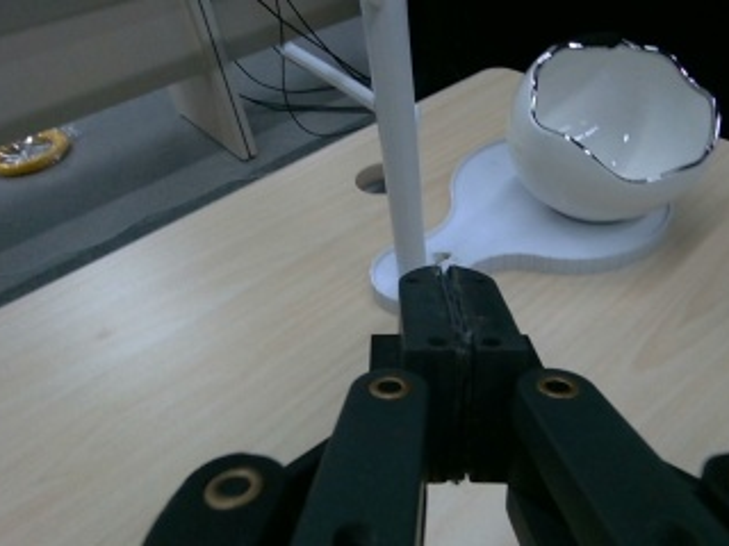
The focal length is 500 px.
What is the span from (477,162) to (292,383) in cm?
24.0

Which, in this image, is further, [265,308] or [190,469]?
[265,308]

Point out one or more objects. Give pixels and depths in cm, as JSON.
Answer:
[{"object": "bowl", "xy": [618, 126], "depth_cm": 36.1}]

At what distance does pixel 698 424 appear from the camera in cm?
25.9

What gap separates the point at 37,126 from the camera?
1333 millimetres

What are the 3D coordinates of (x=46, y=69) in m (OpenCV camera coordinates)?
(-0.781, -0.504, 1.279)

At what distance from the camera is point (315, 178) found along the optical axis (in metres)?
0.464

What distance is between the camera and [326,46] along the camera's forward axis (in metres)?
1.906

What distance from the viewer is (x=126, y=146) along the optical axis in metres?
1.908

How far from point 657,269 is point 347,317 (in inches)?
8.96

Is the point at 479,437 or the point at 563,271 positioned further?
the point at 563,271

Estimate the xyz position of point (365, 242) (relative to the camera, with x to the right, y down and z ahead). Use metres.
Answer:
(0.002, -0.024, 0.393)

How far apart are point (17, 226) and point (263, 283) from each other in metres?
1.597

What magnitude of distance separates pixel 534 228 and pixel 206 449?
0.862 feet

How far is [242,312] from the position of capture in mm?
355

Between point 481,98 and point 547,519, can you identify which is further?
point 481,98

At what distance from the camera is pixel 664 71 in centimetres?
33.2

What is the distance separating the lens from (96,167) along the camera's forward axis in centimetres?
182.1
